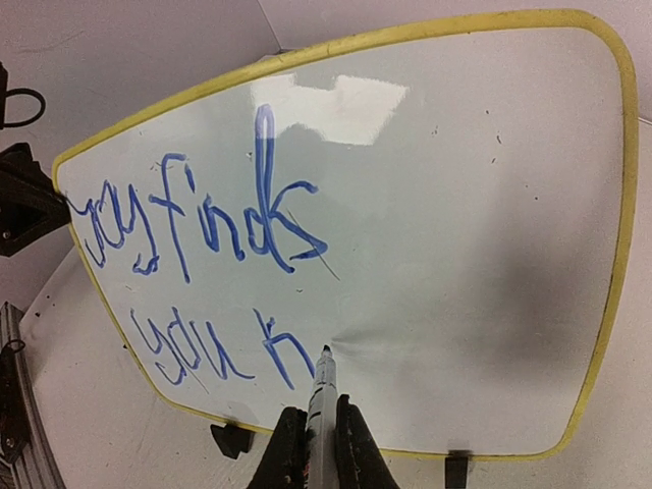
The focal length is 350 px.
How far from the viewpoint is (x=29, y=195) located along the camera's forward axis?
0.589 ft

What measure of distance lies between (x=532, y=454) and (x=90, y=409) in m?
0.42

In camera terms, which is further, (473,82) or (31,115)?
(31,115)

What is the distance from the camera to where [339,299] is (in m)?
0.15

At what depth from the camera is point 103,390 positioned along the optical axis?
0.32 meters

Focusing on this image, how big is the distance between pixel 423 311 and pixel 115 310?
0.21m

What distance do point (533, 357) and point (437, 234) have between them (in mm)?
71

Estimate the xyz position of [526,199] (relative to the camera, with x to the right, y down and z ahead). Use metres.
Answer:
(0.068, -0.015, 0.101)

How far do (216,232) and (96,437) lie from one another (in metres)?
0.32

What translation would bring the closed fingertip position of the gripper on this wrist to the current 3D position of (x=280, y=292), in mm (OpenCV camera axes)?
(-19, -30, 62)

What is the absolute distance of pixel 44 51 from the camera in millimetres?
367

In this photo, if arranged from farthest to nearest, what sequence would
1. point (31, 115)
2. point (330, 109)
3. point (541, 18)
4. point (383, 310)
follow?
point (31, 115)
point (383, 310)
point (330, 109)
point (541, 18)

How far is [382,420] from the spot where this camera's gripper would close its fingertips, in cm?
9.6

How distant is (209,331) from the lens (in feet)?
0.62

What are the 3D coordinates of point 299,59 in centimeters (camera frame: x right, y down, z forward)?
(-0.6, -6.3, 10.7)

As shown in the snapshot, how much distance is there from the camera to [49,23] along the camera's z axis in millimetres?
352

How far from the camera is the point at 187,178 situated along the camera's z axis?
5.76 inches

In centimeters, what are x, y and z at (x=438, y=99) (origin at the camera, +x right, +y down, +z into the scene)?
(3.7, -4.5, 9.8)

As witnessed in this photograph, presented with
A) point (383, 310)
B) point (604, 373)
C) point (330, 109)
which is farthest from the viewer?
point (604, 373)

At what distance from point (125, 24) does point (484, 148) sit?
0.60 metres

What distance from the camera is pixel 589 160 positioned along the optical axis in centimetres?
8.7

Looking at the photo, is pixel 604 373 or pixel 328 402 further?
pixel 604 373

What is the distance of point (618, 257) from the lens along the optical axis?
0.10 m

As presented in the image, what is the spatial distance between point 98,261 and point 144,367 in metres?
0.10

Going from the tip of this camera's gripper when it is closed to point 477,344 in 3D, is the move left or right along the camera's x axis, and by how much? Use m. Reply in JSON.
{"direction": "right", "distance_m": 0.064}

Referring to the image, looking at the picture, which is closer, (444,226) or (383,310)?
(444,226)

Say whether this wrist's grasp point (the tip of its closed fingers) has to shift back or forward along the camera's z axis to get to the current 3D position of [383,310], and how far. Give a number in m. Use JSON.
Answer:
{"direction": "forward", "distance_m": 0.047}
